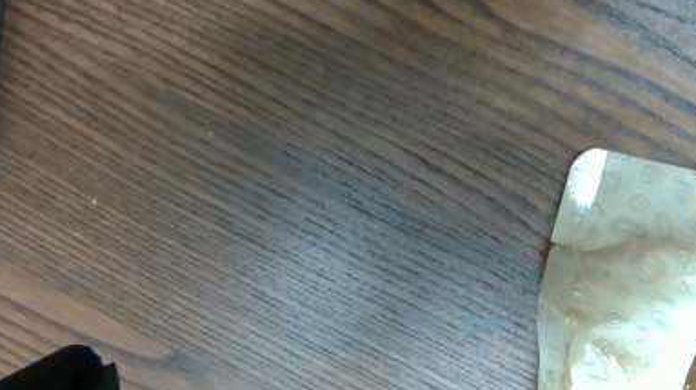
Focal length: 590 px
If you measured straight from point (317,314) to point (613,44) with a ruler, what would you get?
Approximately 4.7 inches.

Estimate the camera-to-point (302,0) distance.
Approximately 6.2 inches.

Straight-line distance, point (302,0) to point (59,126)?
Approximately 3.6 inches.

